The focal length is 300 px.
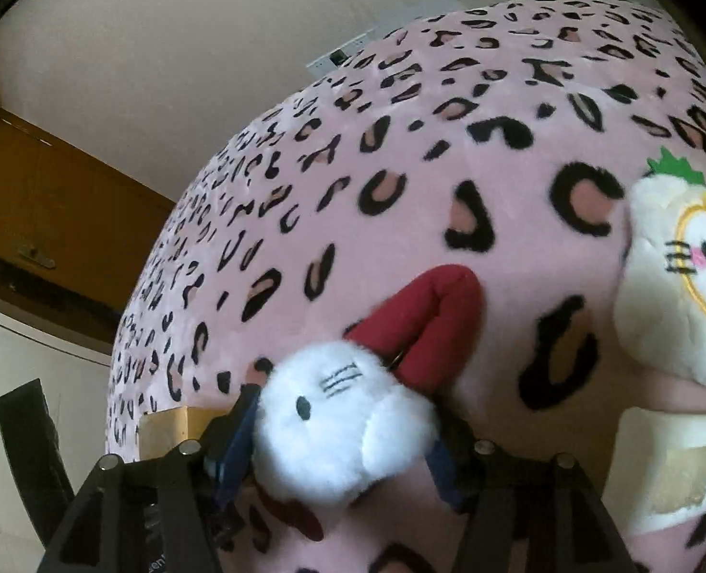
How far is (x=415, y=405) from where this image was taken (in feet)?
0.264

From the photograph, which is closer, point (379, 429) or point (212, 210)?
point (379, 429)

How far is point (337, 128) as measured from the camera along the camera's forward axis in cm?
23.2

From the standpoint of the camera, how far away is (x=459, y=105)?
15.4 centimetres

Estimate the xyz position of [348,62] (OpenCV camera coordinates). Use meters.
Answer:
(-0.001, -0.312, 0.322)

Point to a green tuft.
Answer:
(676, 168)

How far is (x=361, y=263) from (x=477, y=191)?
0.212 feet

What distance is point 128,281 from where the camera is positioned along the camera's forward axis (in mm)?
1084

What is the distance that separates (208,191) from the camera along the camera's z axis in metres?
0.404

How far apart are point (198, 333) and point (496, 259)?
211mm

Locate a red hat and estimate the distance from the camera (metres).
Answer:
(442, 331), 0.096 metres

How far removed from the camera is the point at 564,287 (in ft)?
0.274

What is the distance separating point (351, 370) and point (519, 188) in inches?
3.95

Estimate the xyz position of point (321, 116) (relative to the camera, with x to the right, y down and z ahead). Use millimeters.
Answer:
(-29, -174, 265)

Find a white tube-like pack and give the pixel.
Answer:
(667,467)

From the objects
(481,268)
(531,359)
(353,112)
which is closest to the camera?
(531,359)

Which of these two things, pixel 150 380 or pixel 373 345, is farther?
pixel 150 380

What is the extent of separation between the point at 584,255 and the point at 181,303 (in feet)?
1.002

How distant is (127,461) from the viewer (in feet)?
0.790

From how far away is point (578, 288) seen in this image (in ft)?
0.264
